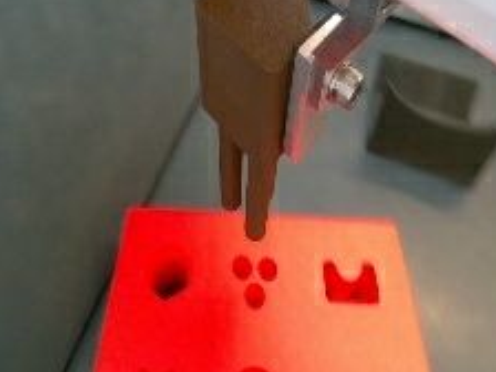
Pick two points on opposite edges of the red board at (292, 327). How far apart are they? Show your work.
Real span ≈ 22.7 cm
Edge pixels: (105, 327), (417, 327)
Span in pixels = 417 - 105 = 312 px
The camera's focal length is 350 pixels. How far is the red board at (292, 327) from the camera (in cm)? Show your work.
Distance = focal length * real span / span in pixels = 350 * 22.7 / 312 = 25.5 cm
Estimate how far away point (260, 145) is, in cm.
12.5
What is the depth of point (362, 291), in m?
0.284
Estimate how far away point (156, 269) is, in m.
0.281
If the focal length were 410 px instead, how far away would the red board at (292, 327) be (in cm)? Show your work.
Distance = focal length * real span / span in pixels = 410 * 22.7 / 312 = 29.8 cm
